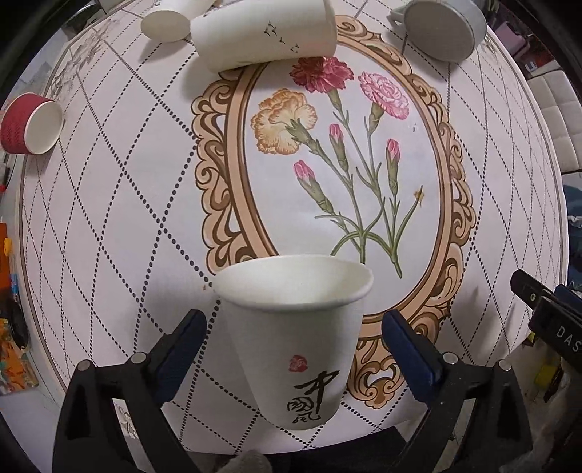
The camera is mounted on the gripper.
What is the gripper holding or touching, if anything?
a white paper cup
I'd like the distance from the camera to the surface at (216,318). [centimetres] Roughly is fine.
14 centimeters
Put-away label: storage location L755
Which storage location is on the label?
L755
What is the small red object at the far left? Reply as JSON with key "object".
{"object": "cup"}
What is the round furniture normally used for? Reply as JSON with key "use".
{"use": "putting things on"}
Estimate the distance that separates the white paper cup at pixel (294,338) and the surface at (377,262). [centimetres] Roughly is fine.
9 centimeters
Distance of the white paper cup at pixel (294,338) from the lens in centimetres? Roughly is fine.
7 centimeters
